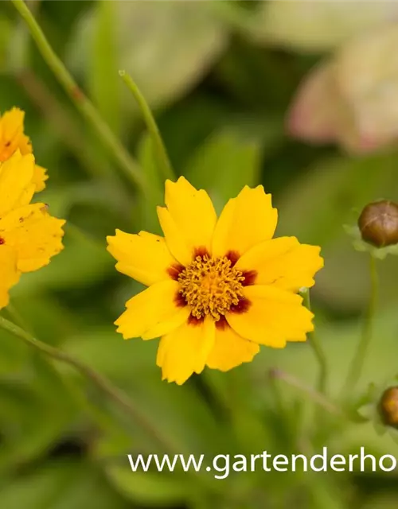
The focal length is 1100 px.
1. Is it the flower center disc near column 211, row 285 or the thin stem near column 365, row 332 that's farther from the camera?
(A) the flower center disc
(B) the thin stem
B
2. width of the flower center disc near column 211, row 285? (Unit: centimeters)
1.2 centimeters.
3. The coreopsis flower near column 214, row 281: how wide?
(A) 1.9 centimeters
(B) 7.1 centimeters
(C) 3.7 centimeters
C
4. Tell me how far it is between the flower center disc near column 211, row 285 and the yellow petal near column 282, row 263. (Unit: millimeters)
15 millimeters.
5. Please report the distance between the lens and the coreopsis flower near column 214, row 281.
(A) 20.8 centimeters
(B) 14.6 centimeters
A
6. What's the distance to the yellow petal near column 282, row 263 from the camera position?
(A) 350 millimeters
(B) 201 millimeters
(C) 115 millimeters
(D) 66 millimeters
B
